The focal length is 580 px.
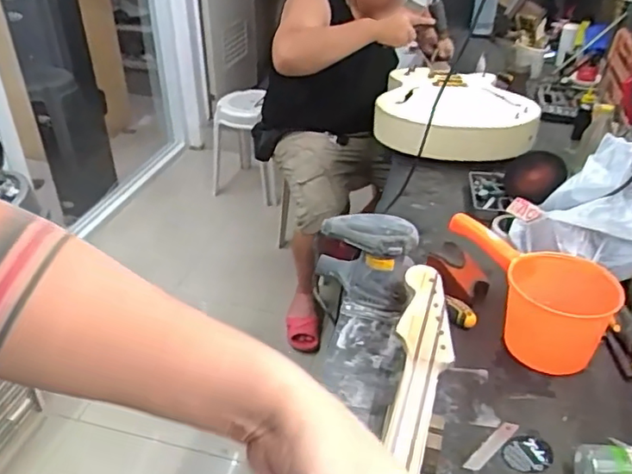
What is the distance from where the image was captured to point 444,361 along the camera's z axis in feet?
2.48

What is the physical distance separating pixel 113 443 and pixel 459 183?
1218 millimetres

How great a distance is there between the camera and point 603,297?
81.3 centimetres

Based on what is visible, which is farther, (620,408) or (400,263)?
(400,263)

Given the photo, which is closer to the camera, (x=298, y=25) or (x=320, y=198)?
(x=298, y=25)

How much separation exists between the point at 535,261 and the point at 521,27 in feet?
5.13

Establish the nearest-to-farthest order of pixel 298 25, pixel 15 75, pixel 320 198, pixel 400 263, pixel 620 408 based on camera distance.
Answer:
pixel 620 408
pixel 400 263
pixel 298 25
pixel 320 198
pixel 15 75

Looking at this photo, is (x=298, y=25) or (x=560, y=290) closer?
(x=560, y=290)

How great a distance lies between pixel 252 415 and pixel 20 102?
97.80 inches

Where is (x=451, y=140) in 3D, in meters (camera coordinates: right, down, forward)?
(0.316, -0.227, 1.346)

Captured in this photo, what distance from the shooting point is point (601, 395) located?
2.645 feet

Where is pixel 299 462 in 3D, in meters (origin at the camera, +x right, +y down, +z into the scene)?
(-0.009, 0.126, 0.323)

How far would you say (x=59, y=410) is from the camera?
5.520ft

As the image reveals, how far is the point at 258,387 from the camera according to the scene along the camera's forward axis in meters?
0.34

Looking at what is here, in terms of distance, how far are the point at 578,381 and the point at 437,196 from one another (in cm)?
56.2

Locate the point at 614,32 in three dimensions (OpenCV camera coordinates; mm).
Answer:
(870, -597, 1680)

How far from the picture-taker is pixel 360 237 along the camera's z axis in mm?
896

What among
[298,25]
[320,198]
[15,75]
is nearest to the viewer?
[298,25]

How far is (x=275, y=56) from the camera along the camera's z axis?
1.60 m

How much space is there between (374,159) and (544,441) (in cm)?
130.6

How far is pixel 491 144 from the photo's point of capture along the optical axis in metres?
1.35

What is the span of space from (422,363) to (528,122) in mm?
797

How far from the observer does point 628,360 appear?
33.55 inches
